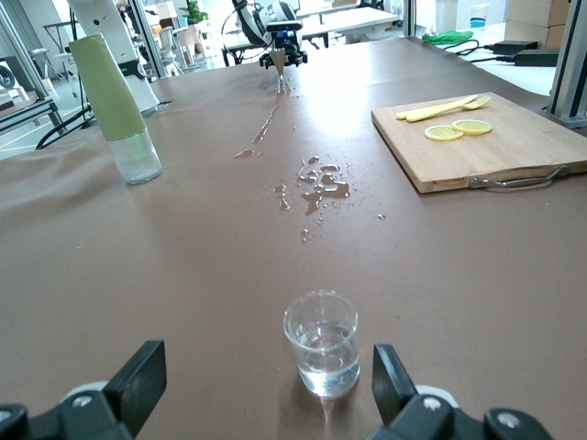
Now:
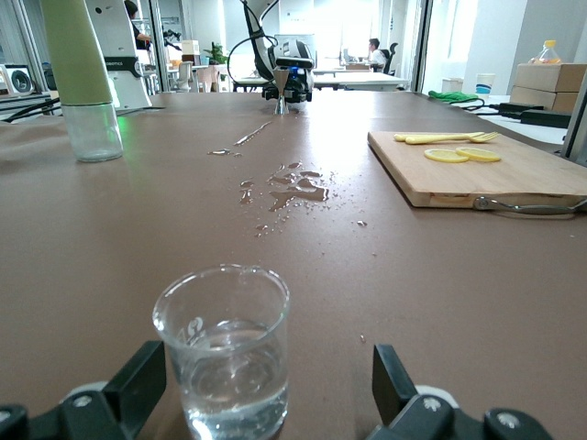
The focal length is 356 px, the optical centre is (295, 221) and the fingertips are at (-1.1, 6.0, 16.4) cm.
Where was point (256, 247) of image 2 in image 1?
[305, 251]
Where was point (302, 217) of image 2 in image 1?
[333, 217]
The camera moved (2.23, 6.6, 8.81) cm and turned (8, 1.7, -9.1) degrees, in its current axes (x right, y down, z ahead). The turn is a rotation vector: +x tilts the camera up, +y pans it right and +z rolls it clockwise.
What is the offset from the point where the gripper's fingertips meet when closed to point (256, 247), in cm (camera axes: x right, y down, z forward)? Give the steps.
In image 1: (305, 251)
Lens distortion: small
With the camera's turn undone = (305, 251) rotated by (-8, -1.7, 9.1) degrees = (286, 302)
Parallax in y = 302 - 247 = 55 px
Pixels from centre = 302 - 221 = 81 px
Depth = (focal length · move down - pixels from centre · move ahead) / parallax = (356 · 6.6 - 81 · 8.81) / 55 = (2349.6 - 713.61) / 55 = 1635.99 / 55 = 29.7 cm
Right of the camera = (x - centre x) · depth / focal length = (256 - 295) · 29.7 / 356 = -3.3 cm
Down from the camera = (y - centre y) · depth / focal length = (247 - 221) · 29.7 / 356 = 2.2 cm
Offset = (right, down, depth) - fingertips = (-3.3, 2.2, 29.7) - (-1.1, 6.0, 16.4) = (-2.2, -3.8, 13.3) cm
Would closing now pinch that exact spot? no
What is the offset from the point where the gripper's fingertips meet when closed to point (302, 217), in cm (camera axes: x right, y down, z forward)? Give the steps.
In image 1: (333, 217)
Lens distortion: small
With the camera's turn undone = (333, 217) rotated by (-8, -1.7, 9.1) degrees = (319, 272)
Parallax in y = 272 - 217 = 55 px
Pixels from centre = 272 - 221 = 51 px
Depth = (focal length · move down - pixels from centre · move ahead) / parallax = (356 · 6.6 - 51 · 8.81) / 55 = (2349.6 - 449.31) / 55 = 1900.29 / 55 = 34.6 cm
Right of the camera = (x - centre x) · depth / focal length = (302 - 295) · 34.6 / 356 = 0.7 cm
Down from the camera = (y - centre y) · depth / focal length = (217 - 221) · 34.6 / 356 = -0.4 cm
Offset = (right, down, depth) - fingertips = (0.7, -0.4, 34.6) - (-1.1, 6.0, 16.4) = (1.8, -6.4, 18.2) cm
Would closing now pinch that exact spot? no
